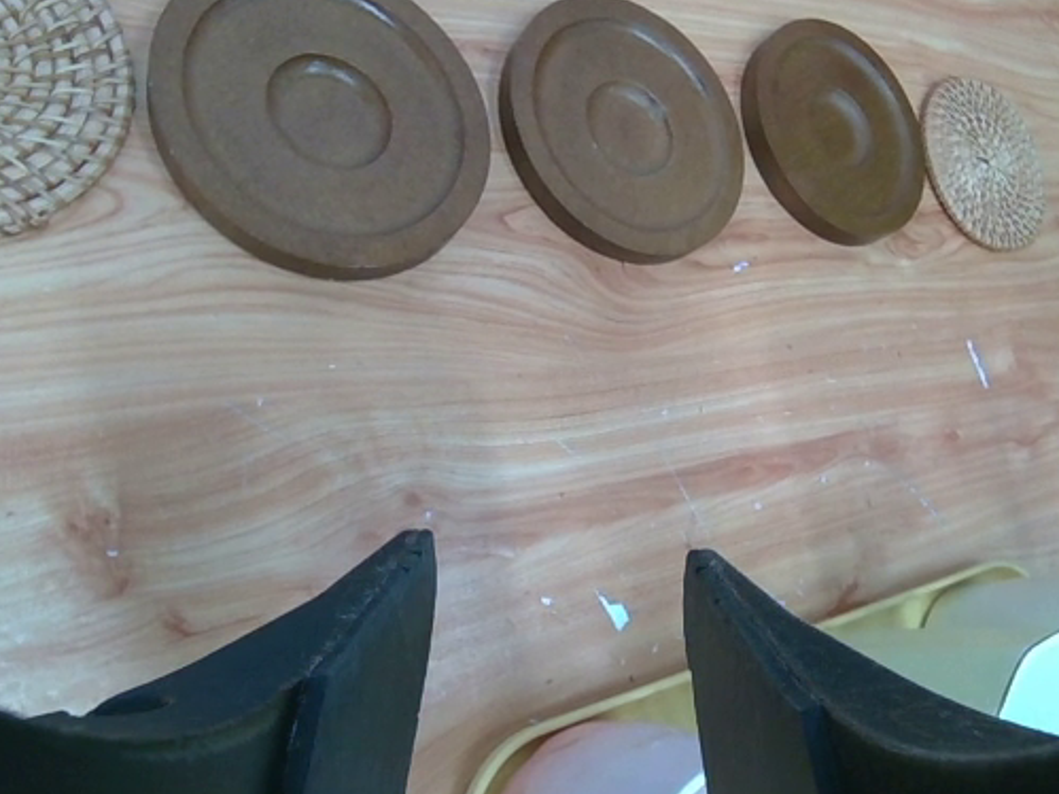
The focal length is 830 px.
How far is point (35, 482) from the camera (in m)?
0.219
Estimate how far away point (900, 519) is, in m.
0.376
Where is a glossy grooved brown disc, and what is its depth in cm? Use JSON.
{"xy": [319, 113], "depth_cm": 26.7}
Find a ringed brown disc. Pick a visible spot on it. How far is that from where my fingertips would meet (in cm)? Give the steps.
Where the fingertips would meet: pixel (556, 559), depth ≈ 14.9 cm
Ringed brown disc: pixel (832, 130), depth ≈ 38.9 cm
Ahead = object depth − fingertip depth = 38.9 − 14.9 = 24.0 cm
Right of the fingertips ≈ 12.9 cm
Down from the fingertips ≈ -17.2 cm
Straight-line distance = √(ahead² + right² + down²) = √(24.0² + 12.9² + (-17.2)²) = 32.2 cm
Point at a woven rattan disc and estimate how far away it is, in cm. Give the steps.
Location: (983, 162)
Edges: (969, 80), (997, 249)
Span in the image = √((997 − 969)² + (249 − 80)²) = 171 px
Physical span ≈ 9.7 cm
Distance from the camera = focal length × physical span / span in the image = 830 × 9.7 / 171 = 47.1 cm
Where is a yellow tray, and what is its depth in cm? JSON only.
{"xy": [663, 701], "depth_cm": 29.4}
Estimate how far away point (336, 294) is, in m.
0.268
